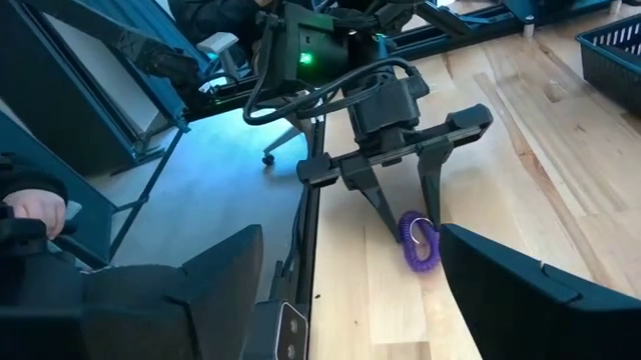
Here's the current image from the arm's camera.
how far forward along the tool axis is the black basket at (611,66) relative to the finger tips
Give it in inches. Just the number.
9.3
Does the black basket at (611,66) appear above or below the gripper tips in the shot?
above
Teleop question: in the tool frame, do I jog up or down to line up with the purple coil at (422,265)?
down
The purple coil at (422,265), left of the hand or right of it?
right
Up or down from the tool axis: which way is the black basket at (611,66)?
up
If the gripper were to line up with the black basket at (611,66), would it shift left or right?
right
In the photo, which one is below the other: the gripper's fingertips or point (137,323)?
point (137,323)
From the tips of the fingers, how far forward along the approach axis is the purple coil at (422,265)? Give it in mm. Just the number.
138
